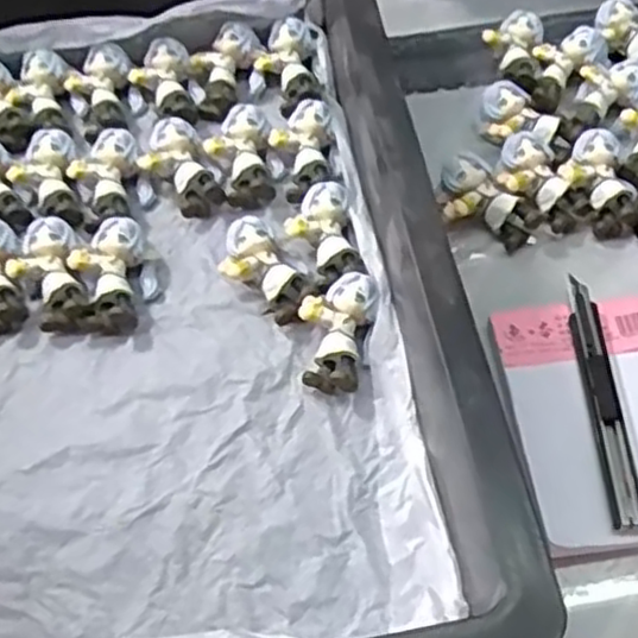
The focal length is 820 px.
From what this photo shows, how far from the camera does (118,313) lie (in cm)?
44.2

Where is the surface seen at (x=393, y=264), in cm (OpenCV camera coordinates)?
(3.8, -2.6, 41.3)

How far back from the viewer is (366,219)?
17.40 inches

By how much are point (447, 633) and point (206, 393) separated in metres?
0.202

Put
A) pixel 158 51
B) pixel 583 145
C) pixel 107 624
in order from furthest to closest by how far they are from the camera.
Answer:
pixel 158 51 → pixel 583 145 → pixel 107 624

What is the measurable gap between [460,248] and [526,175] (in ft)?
0.176

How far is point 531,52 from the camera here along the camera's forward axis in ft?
1.734

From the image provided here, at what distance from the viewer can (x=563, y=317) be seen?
41.4 cm

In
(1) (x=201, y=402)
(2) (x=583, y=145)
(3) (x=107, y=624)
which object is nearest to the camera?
(3) (x=107, y=624)

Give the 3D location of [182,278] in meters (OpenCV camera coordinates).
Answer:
(-0.075, -0.021, 0.470)

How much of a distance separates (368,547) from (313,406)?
7.9 centimetres

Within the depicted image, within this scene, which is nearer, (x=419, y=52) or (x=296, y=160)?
(x=296, y=160)

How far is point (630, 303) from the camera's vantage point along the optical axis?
41.6 cm

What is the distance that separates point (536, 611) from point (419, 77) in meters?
0.394

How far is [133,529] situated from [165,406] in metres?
0.065

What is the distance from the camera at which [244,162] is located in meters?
0.493

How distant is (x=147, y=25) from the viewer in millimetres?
543

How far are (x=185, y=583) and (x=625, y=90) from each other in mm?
375

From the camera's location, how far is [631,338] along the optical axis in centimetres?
40.2

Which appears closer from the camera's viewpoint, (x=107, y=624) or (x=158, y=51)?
(x=107, y=624)

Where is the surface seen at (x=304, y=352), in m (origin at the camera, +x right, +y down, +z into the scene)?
(-0.007, 0.018, 0.422)

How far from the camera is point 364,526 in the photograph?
0.361m

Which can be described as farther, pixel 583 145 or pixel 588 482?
pixel 583 145
